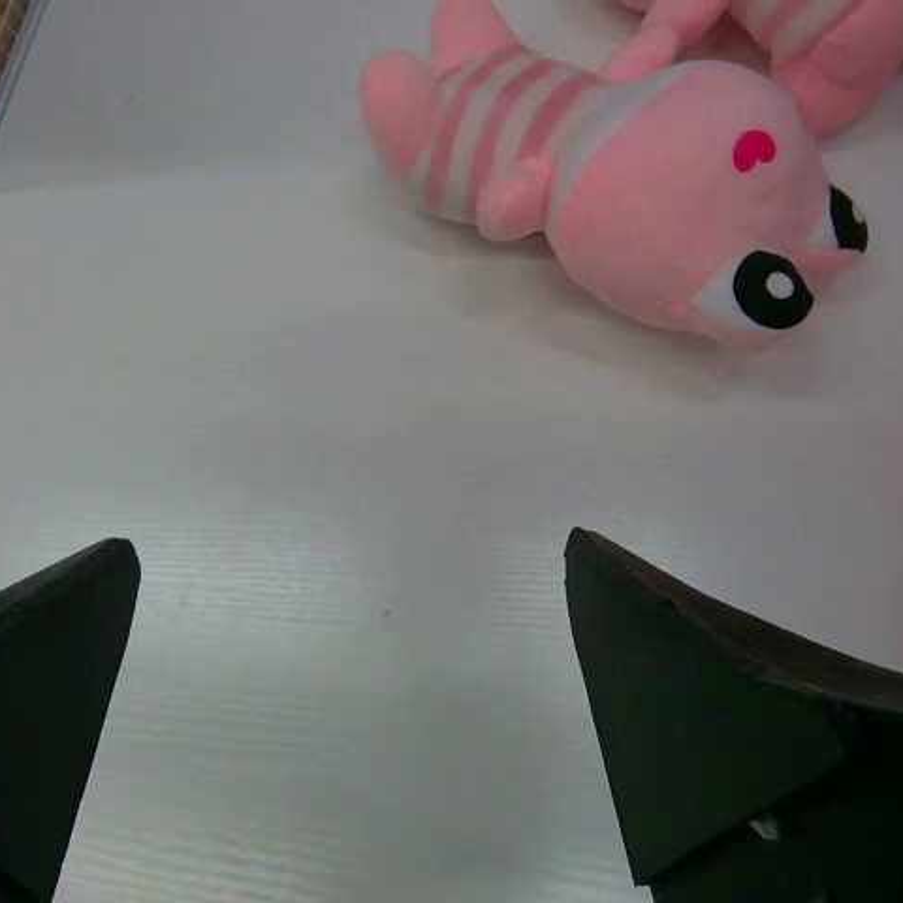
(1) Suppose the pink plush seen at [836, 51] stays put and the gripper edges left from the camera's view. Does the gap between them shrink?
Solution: no
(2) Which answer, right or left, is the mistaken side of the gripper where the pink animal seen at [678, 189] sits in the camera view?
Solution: left
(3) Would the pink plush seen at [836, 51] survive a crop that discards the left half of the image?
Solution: yes
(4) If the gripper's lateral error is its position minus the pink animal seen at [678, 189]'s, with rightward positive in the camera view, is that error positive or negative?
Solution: negative
